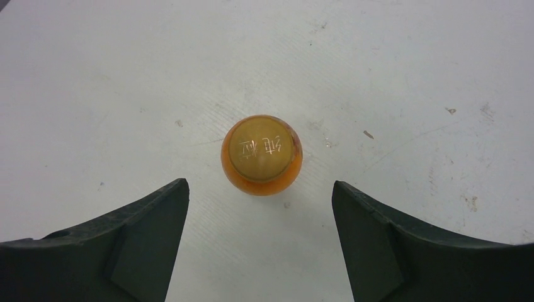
Operator: Along the gripper's pointing direction, how far is the fingertip plane from the orange bottle, in centimetres? Reply in plain English.
Robot: About 2.0 centimetres.
